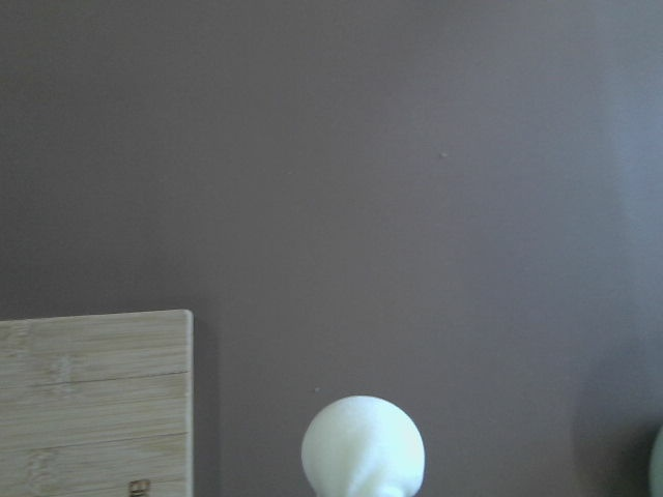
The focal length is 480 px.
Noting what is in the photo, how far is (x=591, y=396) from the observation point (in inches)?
12.30

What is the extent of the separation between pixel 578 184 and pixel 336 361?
21.5 centimetres

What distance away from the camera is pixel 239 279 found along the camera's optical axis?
0.287 m

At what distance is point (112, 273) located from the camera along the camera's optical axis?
275 mm

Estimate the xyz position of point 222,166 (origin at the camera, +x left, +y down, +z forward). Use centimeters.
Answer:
(6.8, -5.3, 29.8)

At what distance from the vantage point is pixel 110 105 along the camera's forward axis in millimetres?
292

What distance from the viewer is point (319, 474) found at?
5.68 inches

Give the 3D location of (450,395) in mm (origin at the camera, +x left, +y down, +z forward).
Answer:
(-72, 88, 295)

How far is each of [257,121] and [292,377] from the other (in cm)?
16.1

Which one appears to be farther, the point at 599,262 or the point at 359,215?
the point at 599,262

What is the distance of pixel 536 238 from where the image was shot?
328mm

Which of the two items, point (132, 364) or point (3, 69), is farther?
point (3, 69)

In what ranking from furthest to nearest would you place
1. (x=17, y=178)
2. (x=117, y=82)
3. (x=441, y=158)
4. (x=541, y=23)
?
1. (x=541, y=23)
2. (x=441, y=158)
3. (x=117, y=82)
4. (x=17, y=178)

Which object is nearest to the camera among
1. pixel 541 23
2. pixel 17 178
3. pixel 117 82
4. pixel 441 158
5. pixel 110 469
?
pixel 110 469

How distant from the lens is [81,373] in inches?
9.98

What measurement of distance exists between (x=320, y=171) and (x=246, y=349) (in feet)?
0.394

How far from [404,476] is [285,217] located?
18.7 centimetres

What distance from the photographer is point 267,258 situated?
0.292 m

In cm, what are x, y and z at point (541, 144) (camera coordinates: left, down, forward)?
(-15.0, -7.7, 34.5)

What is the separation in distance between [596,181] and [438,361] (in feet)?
0.588

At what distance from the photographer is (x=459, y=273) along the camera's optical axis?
31.2 cm

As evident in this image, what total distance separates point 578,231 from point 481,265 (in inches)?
3.15

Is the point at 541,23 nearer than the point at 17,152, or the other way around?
the point at 17,152
